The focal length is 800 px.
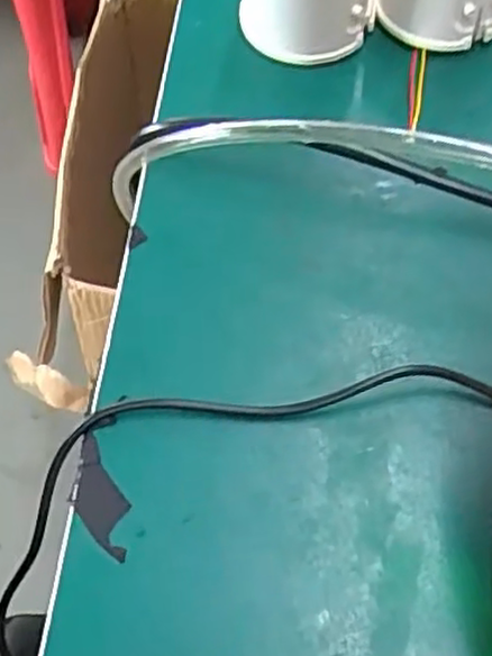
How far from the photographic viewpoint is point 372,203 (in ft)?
0.98

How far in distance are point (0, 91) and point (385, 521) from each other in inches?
50.62

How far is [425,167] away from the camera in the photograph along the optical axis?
0.28 m

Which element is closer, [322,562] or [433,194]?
[322,562]

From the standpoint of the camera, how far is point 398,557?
9.15 inches

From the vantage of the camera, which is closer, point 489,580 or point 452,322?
point 489,580

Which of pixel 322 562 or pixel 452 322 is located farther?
pixel 452 322

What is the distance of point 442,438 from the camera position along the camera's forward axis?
0.25 meters

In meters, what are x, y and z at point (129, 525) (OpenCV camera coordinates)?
(-0.035, 0.060, 0.241)

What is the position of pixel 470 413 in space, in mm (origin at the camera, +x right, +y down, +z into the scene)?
(73, 28, 255)

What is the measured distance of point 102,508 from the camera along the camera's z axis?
0.24m

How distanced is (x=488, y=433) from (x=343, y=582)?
67 millimetres

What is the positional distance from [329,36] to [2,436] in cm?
83.9

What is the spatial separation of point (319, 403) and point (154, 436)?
0.05 metres

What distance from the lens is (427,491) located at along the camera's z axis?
24.2 cm

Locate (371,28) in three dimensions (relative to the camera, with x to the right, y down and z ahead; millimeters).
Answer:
(53, -124, 345)

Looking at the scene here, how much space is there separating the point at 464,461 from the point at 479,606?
45 mm

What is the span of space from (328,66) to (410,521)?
0.19m

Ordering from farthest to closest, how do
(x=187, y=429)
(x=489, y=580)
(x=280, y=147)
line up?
(x=280, y=147) > (x=187, y=429) > (x=489, y=580)

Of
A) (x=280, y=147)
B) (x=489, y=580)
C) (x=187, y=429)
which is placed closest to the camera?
(x=489, y=580)

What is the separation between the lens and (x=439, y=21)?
326 millimetres

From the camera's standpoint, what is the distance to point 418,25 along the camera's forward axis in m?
0.33

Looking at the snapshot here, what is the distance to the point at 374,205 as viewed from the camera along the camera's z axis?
299 mm
